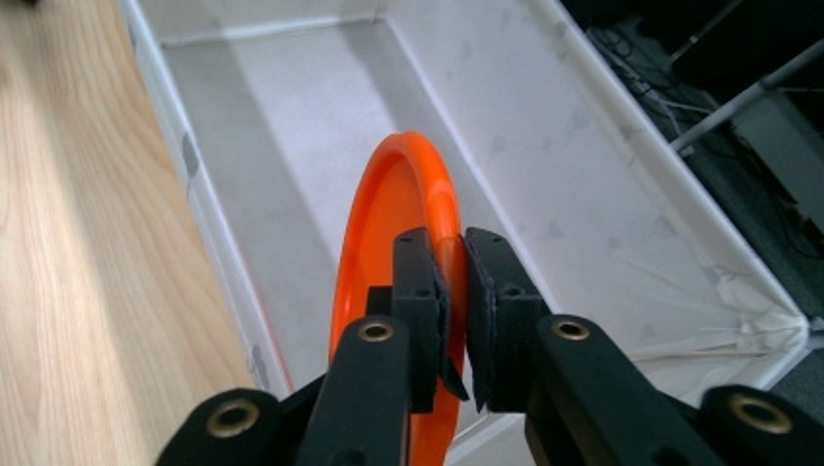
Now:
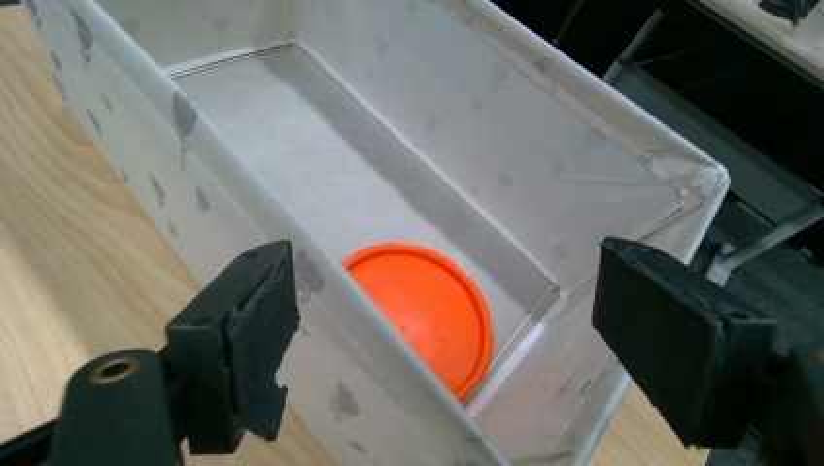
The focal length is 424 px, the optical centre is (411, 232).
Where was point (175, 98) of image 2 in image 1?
[185, 139]
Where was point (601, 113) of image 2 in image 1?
[678, 207]
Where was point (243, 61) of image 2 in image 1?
[324, 32]
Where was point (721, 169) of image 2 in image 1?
[801, 324]
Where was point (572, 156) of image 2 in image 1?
[632, 237]
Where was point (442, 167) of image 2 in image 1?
[495, 194]
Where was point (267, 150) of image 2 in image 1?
[321, 137]
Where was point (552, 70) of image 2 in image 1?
[637, 142]
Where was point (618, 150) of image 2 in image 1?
[686, 252]
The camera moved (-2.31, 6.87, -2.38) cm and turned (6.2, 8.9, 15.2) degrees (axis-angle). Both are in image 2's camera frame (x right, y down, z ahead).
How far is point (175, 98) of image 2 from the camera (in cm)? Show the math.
In image 1: (185, 139)
Lens distortion: small
With the camera's turn undone = (185, 139) rotated by (-6.2, -8.9, -15.2) degrees = (83, 256)
Shift in y = 256 - 98 = 158 px
Pixels from centre = 256 - 232 = 24 px
Depth = (focal length * move down - pixels from centre * move ahead) / shift = (424 * 6.87 - 24 * (-2.38)) / 158 = (2912.88 - (-57.12)) / 158 = 2970 / 158 = 18.8 cm
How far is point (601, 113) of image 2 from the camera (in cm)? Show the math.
In image 1: (678, 207)
Lens distortion: small
With the camera's turn undone = (678, 207) rotated by (-6.2, -8.9, -15.2) degrees = (584, 198)
Shift in y = 198 - 113 = 85 px
Pixels from centre = 198 - 232 = -34 px
Depth = (focal length * move down - pixels from centre * move ahead) / shift = (424 * 6.87 - (-34) * (-2.38)) / 85 = (2912.88 - 80.92) / 85 = 2831.96 / 85 = 33.3 cm
